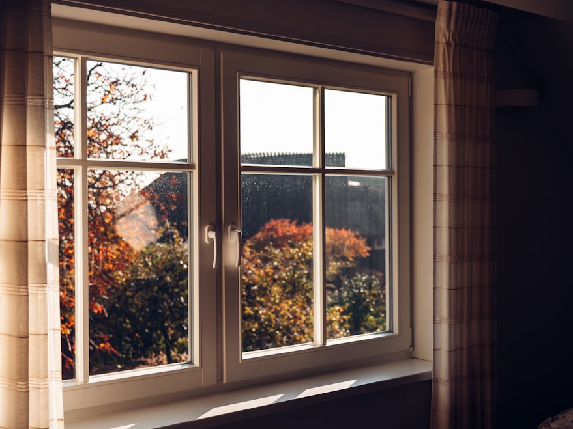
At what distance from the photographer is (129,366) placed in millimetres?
2058

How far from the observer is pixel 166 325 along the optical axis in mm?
2120

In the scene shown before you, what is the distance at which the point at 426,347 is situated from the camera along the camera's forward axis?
2.73 m

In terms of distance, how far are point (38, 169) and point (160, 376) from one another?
83cm

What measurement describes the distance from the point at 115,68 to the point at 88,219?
49cm

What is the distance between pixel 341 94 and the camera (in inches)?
100

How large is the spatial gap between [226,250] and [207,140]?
0.39 metres

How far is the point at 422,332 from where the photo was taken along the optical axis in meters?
2.75

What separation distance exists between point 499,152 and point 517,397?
118 centimetres

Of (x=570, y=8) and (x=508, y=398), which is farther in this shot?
(x=508, y=398)

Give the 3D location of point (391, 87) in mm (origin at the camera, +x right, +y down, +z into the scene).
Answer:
(453, -549, 2672)

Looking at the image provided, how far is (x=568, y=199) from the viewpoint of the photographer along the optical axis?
317 centimetres

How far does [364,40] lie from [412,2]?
29 centimetres

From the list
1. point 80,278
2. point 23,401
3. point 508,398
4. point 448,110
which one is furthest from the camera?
point 508,398

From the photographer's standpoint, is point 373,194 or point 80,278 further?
point 373,194

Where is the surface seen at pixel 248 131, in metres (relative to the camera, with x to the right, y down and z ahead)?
(-0.14, -0.31, 2.29)

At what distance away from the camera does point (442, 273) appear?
245 centimetres

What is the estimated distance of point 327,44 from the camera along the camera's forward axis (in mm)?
2288

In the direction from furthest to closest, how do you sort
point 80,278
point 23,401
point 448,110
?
point 448,110 > point 80,278 > point 23,401

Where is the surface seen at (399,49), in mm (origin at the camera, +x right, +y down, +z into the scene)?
(454, -664, 2492)

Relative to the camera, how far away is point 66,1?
1759 mm

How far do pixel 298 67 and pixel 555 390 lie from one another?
6.96 ft
